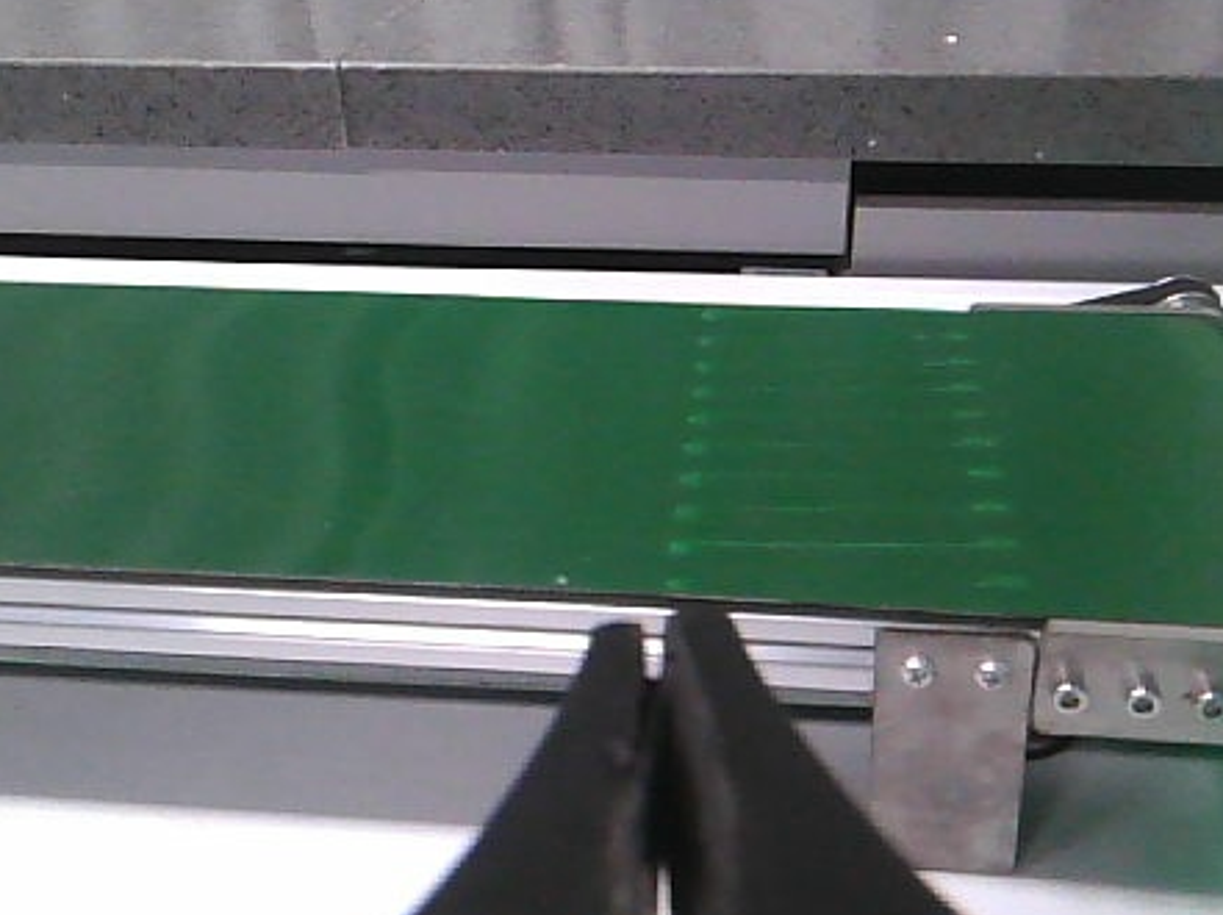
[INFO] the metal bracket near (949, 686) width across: 0.03 m
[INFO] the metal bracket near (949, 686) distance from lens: 0.30 m
